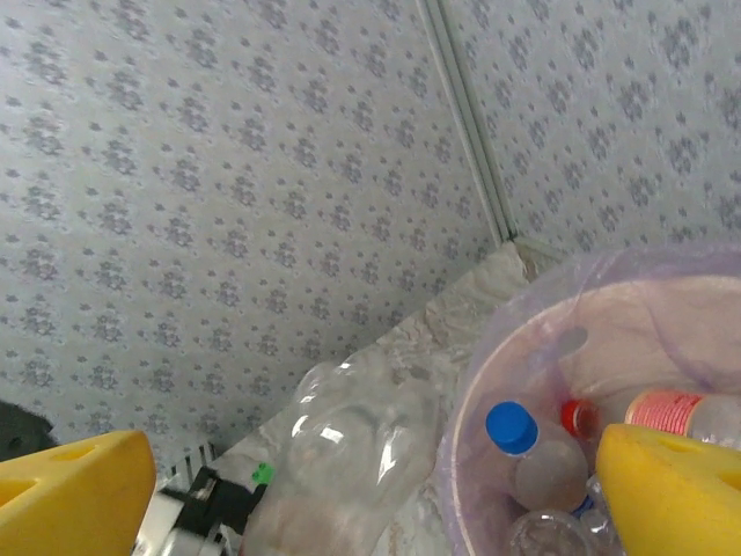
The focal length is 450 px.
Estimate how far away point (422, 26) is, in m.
0.732
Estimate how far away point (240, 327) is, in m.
0.786
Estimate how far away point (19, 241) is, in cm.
59.7
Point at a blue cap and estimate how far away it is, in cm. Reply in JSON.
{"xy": [511, 425], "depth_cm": 29.3}
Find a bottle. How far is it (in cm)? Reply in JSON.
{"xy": [541, 462], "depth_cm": 29.9}
